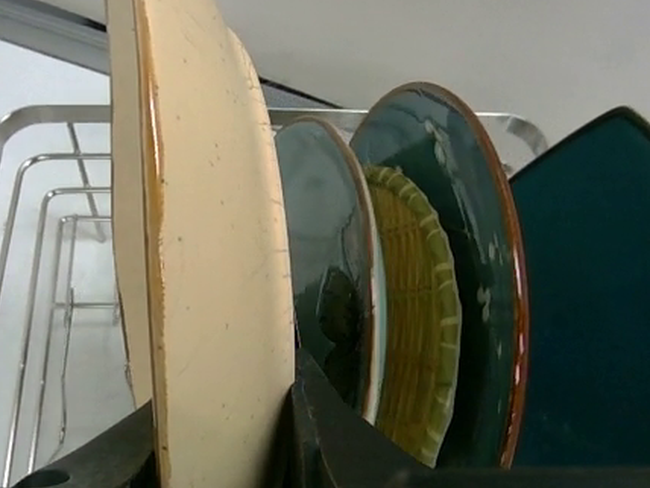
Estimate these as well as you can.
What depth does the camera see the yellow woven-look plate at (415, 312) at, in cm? Around 23.2 cm.
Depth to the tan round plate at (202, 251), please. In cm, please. Around 9.1 cm.
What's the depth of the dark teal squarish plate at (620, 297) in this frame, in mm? Around 261 mm.
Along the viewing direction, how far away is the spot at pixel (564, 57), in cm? Around 40.9 cm.
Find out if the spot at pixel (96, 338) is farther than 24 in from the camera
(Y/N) N.
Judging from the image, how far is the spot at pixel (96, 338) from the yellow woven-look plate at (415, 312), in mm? Around 229 mm.
